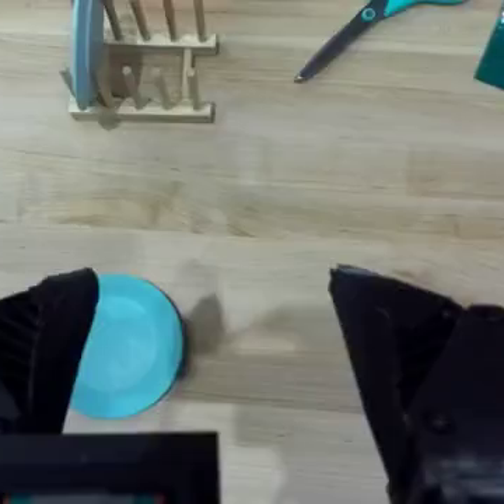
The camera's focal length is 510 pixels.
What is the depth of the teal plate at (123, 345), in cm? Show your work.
Physical size ≈ 11.1 cm
Edge pixels: (118, 418), (148, 280)
Apparent size = √((148 - 118)² + (418 - 280)²) = 141 px
Depth = focal length × physical size / apparent size = 510 × 11.1 / 141 = 40.1 cm
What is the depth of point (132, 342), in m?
0.415
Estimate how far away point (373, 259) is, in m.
0.427
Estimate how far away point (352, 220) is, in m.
0.434
